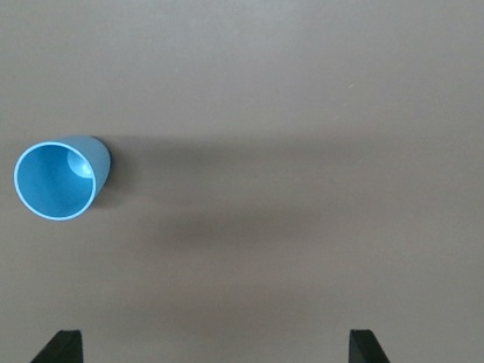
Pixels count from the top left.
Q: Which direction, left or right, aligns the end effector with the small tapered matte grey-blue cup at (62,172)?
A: left
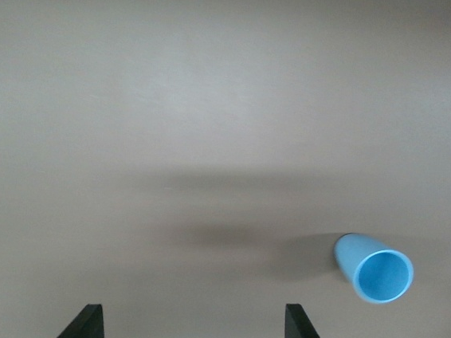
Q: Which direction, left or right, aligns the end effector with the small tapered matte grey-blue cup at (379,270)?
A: right
